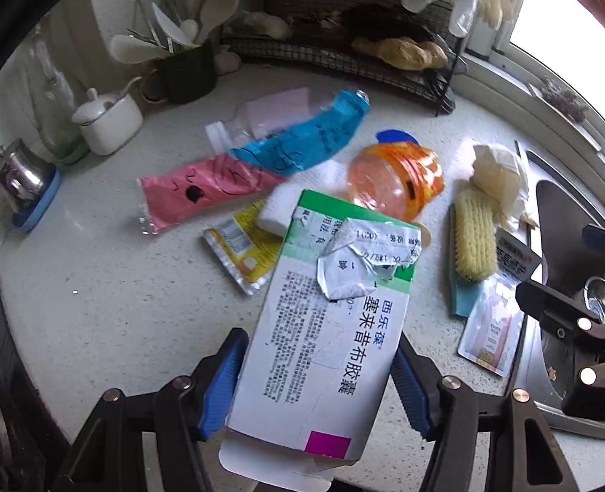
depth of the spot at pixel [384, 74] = 288 millimetres
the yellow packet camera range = 190 millimetres
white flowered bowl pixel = no white flowered bowl visible
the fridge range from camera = no fridge in view
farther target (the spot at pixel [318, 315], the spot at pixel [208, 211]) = the spot at pixel [208, 211]
